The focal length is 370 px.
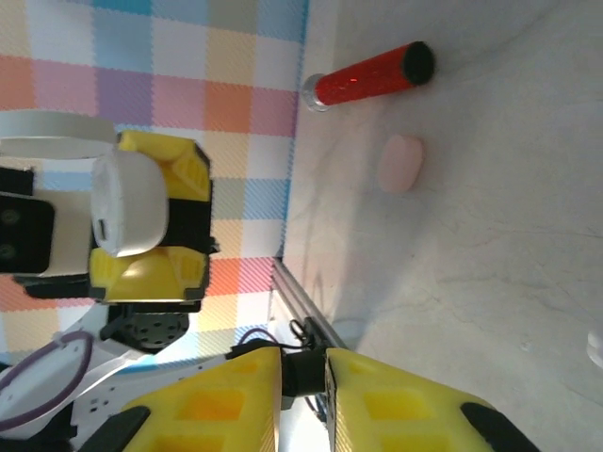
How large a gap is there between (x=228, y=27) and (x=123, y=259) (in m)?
0.61

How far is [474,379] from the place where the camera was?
30.6cm

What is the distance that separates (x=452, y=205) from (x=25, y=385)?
43.4 centimetres

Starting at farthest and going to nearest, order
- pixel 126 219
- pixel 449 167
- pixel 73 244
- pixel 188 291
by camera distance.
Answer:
pixel 449 167
pixel 73 244
pixel 188 291
pixel 126 219

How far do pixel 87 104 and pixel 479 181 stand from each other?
60.8 centimetres

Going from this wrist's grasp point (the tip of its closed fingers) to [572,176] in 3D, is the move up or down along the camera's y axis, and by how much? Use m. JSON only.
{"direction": "up", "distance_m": 0.067}

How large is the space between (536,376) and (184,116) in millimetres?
631

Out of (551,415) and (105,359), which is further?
(105,359)

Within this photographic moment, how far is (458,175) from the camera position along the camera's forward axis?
321 millimetres

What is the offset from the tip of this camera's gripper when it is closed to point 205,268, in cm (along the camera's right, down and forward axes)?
(-4.6, -1.5, 8.9)

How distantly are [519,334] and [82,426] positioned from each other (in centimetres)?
45.6

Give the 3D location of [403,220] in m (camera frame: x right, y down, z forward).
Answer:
(0.113, -0.007, 0.393)

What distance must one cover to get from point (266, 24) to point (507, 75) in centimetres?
51.1

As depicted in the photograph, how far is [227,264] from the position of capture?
0.79m

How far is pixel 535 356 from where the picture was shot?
25.6 cm

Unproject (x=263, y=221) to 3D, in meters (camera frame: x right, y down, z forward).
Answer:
(-0.071, -0.012, 0.785)

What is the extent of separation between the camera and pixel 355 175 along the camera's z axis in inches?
19.05

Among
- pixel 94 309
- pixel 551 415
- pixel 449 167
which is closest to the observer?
pixel 551 415

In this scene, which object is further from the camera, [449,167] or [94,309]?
[94,309]

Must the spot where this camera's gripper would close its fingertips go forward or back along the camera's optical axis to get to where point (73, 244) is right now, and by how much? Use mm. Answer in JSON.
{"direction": "forward", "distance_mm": 121}

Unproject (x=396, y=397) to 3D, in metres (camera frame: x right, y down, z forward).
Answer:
(0.019, 0.032, 0.070)

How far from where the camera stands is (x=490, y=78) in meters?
0.29

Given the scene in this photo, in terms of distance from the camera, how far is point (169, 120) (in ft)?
2.16

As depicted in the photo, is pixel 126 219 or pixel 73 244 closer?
pixel 126 219

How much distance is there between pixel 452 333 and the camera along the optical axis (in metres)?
0.33

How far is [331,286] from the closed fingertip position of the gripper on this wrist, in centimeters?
47.0

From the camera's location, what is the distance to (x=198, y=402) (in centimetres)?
7.0
